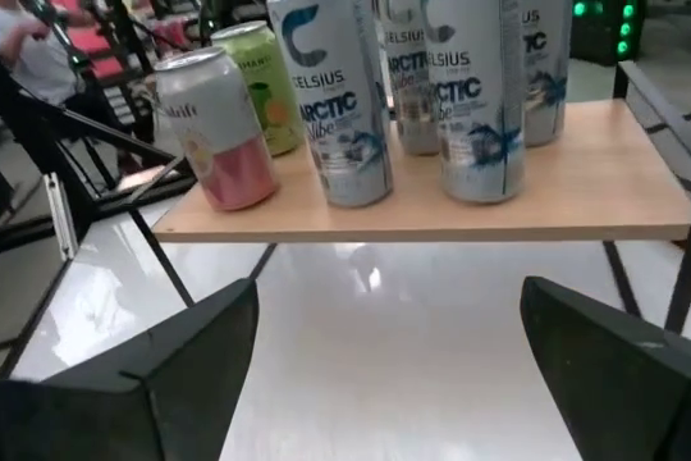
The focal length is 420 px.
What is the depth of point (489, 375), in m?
0.343
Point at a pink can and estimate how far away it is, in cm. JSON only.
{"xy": [220, 141], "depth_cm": 31.3}
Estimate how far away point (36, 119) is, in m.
0.643
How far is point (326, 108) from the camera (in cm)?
27.1
